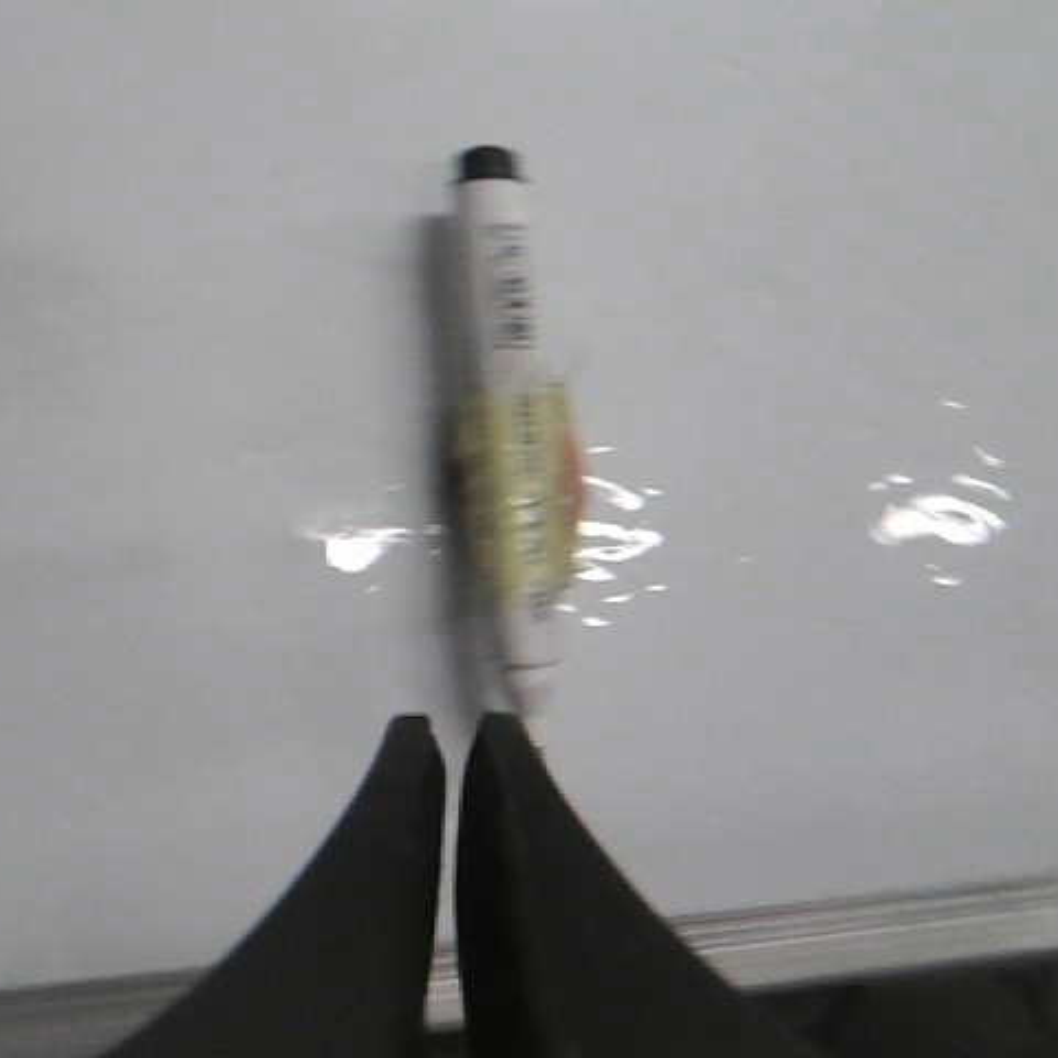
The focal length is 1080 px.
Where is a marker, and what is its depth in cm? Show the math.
Position in the image: (514, 424)
Opposite edges: (498, 147), (530, 724)
Span in pixels = √((530 − 498)² + (724 − 147)²) = 578 px
True span ≈ 11.9 cm
Distance from the camera = focal length × true span ÷ span in pixels = 1080 × 11.9 ÷ 578 = 22.2 cm
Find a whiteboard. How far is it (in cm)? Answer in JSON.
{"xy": [102, 563], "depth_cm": 22.8}
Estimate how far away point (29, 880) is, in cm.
22.7
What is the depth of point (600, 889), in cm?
8.1
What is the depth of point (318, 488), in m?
0.23
